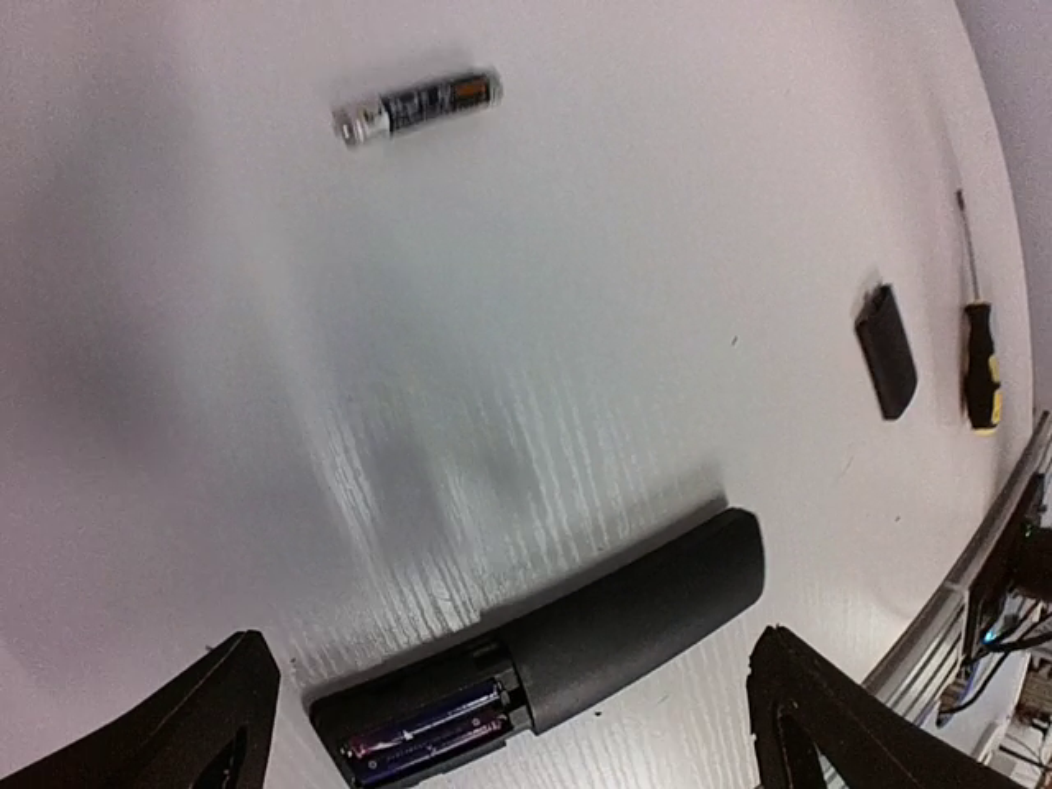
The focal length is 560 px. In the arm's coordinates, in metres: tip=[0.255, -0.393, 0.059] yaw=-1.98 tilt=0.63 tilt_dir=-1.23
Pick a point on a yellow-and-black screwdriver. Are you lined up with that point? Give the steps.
Yellow-and-black screwdriver: at (980, 369)
Spot straight below the gripper: (418, 584)
Error right in the picture ~ 0.345 m
Error up in the picture ~ 0.059 m
Picture right, in the arm's axes = (cos(yaw), sin(yaw)) = (cos(-1.98), sin(-1.98)) = (-0.398, -0.917)
Picture up, in the arm's axes = (-sin(yaw), cos(yaw)) = (0.917, -0.398)
Move = error right * picture right + error up * picture up = 0.345 * (-0.398, -0.917) + 0.059 * (0.917, -0.398) = (-0.083, -0.340) m
Goal = tip + move = (0.255, -0.393) + (-0.083, -0.340) = (0.172, -0.733) m
Length of the move = sqrt((-0.083)**2 + (-0.340)**2) = 0.350 m
Lined up (within 0.02 m)? 0.350 >= 0.02, so no
